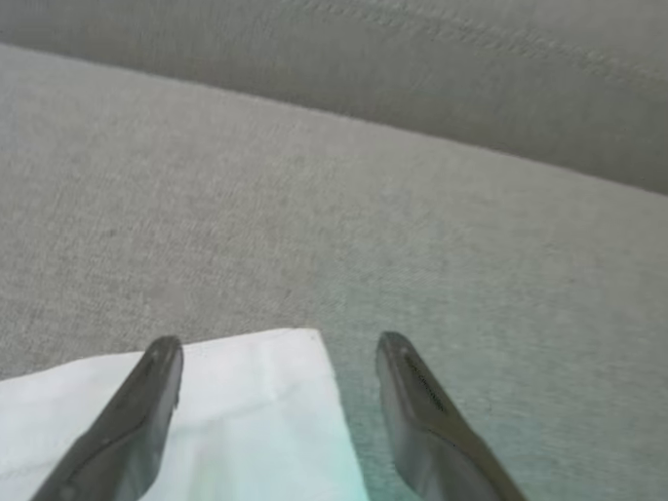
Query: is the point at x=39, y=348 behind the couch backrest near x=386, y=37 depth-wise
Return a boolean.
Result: false
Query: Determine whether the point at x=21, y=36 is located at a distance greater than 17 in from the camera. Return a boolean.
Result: false
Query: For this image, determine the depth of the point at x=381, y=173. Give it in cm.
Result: 18 cm
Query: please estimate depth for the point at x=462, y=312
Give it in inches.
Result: 6 in
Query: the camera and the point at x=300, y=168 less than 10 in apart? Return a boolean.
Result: true
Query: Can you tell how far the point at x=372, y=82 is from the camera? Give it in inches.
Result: 11 in
